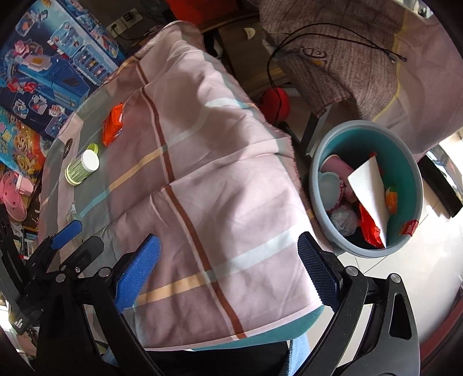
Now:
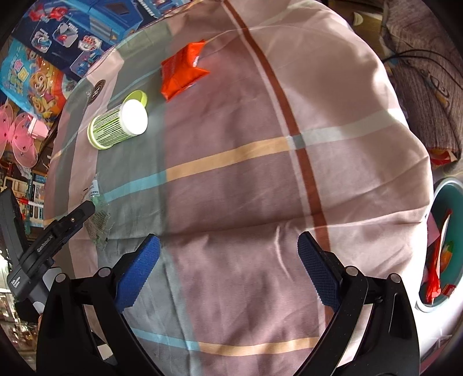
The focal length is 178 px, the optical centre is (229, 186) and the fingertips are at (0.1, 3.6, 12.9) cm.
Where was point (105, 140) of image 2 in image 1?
[76, 177]
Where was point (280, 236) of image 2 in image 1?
[152, 198]
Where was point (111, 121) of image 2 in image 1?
[78, 164]
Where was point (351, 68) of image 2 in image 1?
[190, 88]
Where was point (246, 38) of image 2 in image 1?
[143, 94]
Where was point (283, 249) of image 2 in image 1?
[156, 206]
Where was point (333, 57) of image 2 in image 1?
[182, 87]
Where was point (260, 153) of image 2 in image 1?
[147, 161]
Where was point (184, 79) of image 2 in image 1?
[112, 132]
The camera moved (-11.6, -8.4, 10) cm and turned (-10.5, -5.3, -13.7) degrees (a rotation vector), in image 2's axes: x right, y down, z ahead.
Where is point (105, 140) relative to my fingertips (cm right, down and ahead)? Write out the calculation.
In image 1: (76, 177)
Lens distortion: too large to triangulate
Depth ≈ 19.8 cm
Right of the camera ≈ -17.2 cm
Down from the camera ≈ -6.4 cm
Offset = (right, down, depth) - fingertips = (-17.2, -6.4, 19.8) - (0.1, 3.6, 12.9) = (-17.3, -10.0, 6.9) cm
Between the fingers? no
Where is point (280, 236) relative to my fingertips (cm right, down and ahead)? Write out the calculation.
In image 1: (152, 198)
Lens distortion: too large to triangulate
Depth ≈ 12.9 cm
Right of the camera ≈ 3.9 cm
Down from the camera ≈ 3.8 cm
Offset = (right, down, depth) - fingertips = (3.9, 3.8, 12.9) - (0.1, 3.6, 12.9) = (3.8, 0.2, 0.0) cm
Between the fingers? maybe
